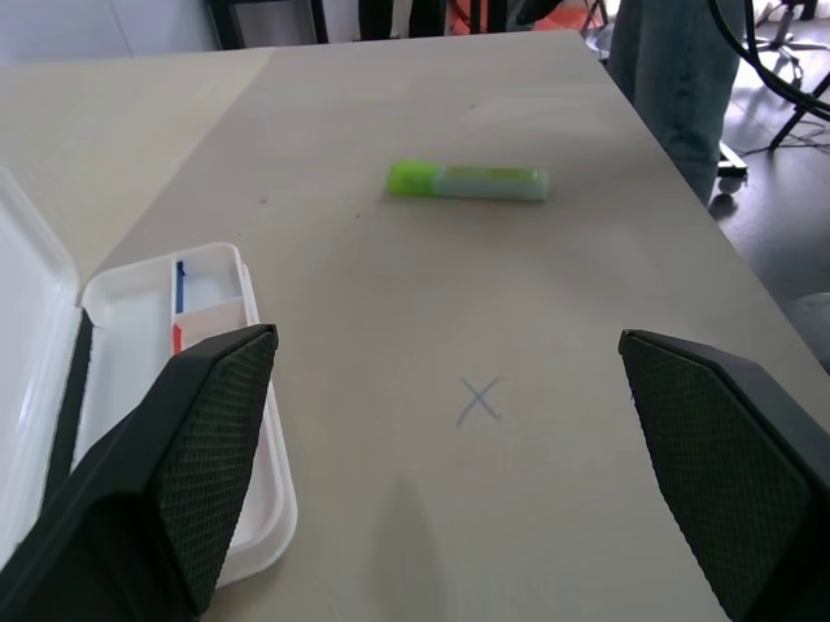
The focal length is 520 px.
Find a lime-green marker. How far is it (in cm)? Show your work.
Location: (410, 178)
Opposite edges: (388, 177), (547, 184)
Size in pixels = √((547 − 388)² + (184 − 177)²) = 159 px
Real size ≈ 10.7 cm
Distance = focal length × real size ÷ size in pixels = 520 × 10.7 ÷ 159 = 35.0 cm
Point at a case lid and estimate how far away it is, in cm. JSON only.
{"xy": [39, 272], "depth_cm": 29.9}
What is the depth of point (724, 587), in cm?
7.1
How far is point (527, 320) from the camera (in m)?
0.238
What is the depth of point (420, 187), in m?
0.346
